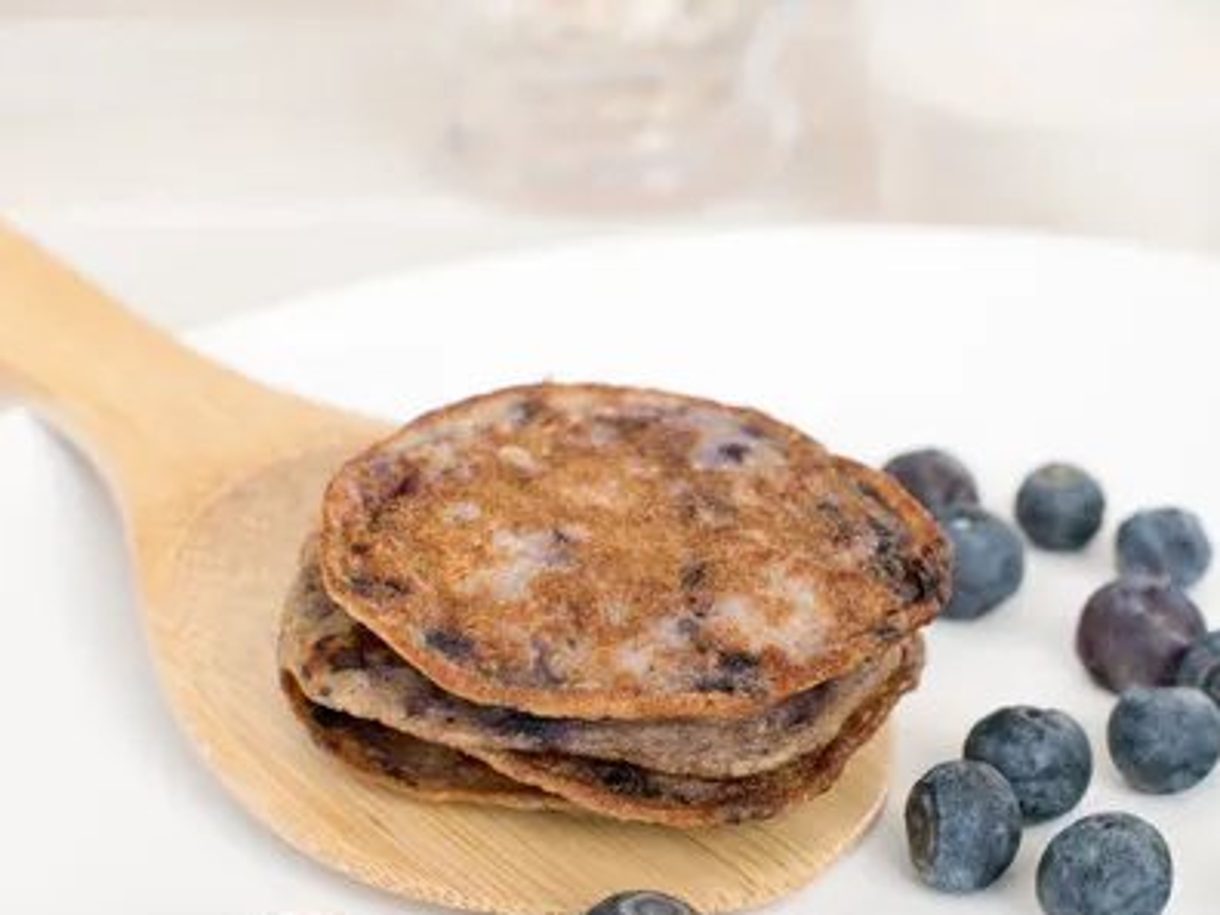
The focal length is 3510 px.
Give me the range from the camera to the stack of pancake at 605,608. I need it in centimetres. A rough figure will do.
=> 35 cm
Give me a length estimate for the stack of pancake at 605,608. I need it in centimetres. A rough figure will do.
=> 7 cm
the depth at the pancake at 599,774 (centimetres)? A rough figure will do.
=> 34 cm
